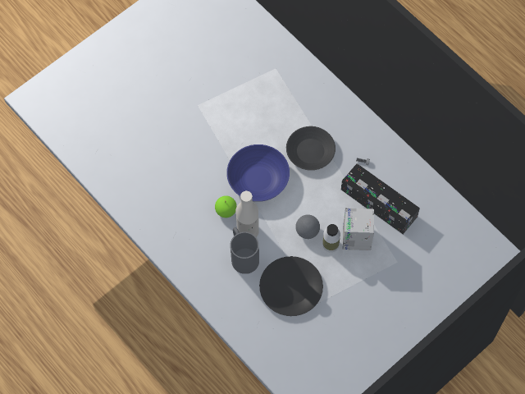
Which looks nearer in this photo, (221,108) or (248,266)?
(248,266)

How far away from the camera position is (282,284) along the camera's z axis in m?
3.29

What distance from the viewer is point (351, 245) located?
330.7cm

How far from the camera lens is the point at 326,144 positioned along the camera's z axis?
3.46 metres

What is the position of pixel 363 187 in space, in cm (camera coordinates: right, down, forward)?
(27.8, -2.6, 334.7)

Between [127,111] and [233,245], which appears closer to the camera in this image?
[233,245]

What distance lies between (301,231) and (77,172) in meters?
0.66

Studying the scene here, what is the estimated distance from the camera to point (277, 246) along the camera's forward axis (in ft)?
10.98

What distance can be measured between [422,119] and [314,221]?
543 millimetres

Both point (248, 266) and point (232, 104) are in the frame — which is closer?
point (248, 266)

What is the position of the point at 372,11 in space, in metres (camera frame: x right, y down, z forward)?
(0.310, -0.519, 3.423)

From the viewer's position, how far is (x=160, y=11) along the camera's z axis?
3.67 metres

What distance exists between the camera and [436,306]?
3270 mm

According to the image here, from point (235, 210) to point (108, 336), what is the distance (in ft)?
2.88

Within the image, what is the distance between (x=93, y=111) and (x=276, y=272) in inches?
28.64

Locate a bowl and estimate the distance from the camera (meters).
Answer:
(258, 171), 3.436 meters

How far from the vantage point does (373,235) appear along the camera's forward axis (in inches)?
132.12

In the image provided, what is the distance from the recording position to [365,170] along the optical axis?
3.37 m
